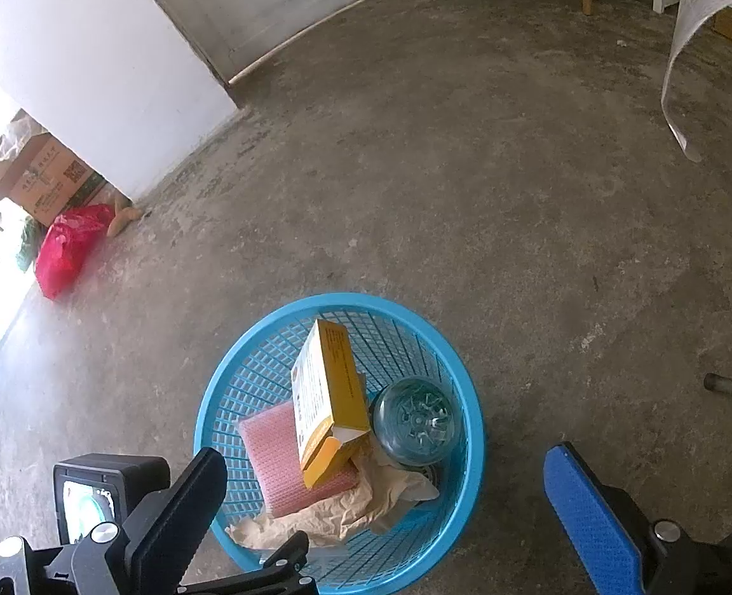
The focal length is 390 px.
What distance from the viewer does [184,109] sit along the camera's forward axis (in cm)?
88.6

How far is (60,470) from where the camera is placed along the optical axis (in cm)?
12.5

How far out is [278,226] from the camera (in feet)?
2.281

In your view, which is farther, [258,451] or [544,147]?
[544,147]

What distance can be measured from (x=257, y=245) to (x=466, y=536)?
0.577 metres

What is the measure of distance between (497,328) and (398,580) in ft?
1.123

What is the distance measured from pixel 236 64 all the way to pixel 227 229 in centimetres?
76.7

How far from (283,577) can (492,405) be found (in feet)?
1.130

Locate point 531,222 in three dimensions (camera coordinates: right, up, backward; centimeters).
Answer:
(24.0, 11.5, -53.1)

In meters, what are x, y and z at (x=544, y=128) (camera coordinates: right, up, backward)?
(0.314, 0.315, -0.608)

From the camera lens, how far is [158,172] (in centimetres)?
95.3

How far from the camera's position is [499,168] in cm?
59.6

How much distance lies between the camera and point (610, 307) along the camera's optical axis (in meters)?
0.437

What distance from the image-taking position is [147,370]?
0.661 m

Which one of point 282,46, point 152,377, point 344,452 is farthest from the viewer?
point 282,46

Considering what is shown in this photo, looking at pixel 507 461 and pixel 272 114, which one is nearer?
pixel 507 461

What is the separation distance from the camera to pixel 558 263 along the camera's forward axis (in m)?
0.490

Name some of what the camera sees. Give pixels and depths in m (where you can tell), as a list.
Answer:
- red plastic bag (66,247): 0.896 m
- clear plastic bottle (415,422)
- pink bubble-wrap pouch (272,463): 0.281 m
